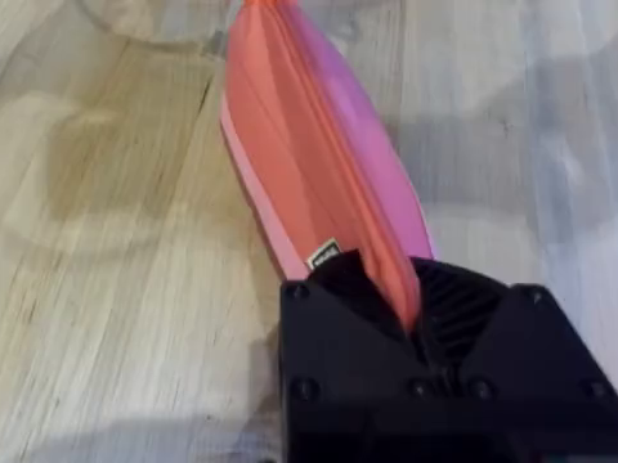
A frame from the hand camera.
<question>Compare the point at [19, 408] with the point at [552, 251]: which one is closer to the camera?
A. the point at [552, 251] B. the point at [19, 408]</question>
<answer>B</answer>
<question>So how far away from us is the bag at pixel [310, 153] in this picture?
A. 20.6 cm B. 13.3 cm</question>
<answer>A</answer>
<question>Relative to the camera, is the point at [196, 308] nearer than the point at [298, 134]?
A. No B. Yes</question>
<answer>A</answer>
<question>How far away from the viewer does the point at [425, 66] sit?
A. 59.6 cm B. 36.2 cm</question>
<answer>B</answer>
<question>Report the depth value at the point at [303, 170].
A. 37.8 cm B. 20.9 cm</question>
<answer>B</answer>
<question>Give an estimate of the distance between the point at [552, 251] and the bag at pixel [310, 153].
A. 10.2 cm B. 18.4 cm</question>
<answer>B</answer>
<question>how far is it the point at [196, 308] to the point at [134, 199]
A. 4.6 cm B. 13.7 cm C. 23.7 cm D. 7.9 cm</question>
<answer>D</answer>
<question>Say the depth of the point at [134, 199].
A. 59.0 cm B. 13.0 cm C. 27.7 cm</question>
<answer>C</answer>
